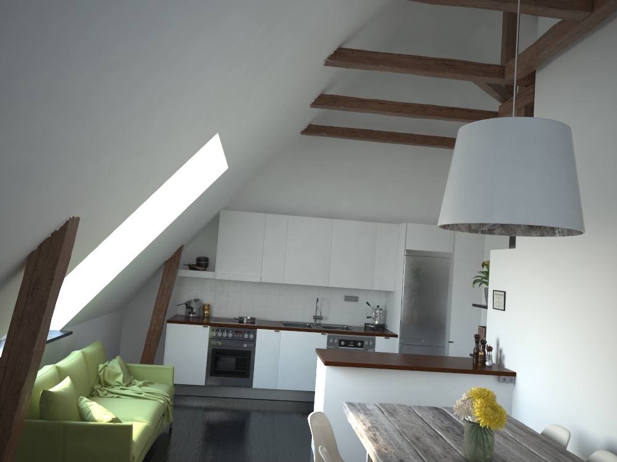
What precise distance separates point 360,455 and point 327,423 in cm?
143

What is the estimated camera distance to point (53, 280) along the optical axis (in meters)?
2.77

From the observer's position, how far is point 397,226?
293 inches

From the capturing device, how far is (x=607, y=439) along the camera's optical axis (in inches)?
139

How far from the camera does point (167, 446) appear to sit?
195 inches

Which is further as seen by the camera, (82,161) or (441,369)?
(441,369)

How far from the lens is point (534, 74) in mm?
4947

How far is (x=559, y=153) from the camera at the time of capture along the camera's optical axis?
2.54m

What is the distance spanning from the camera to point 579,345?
12.8 feet

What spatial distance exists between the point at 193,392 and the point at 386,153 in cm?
419

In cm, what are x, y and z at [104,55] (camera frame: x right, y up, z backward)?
(-67, 58, -181)

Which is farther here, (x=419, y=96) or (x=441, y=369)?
(x=419, y=96)

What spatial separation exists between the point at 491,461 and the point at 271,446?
9.52 feet

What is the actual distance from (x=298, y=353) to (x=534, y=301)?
324cm

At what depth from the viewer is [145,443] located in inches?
155

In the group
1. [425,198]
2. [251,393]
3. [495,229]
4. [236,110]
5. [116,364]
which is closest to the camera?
[495,229]

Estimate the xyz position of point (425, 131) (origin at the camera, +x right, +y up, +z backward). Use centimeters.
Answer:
(171, 145, -805)

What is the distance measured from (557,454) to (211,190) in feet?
12.5

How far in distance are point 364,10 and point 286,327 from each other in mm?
3984

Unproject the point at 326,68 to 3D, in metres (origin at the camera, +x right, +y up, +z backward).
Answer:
(0.17, 1.53, -5.19)

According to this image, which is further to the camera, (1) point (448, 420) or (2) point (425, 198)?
(2) point (425, 198)

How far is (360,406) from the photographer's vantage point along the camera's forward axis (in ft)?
12.3

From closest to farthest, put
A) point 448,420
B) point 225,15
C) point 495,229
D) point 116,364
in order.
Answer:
point 225,15, point 495,229, point 448,420, point 116,364
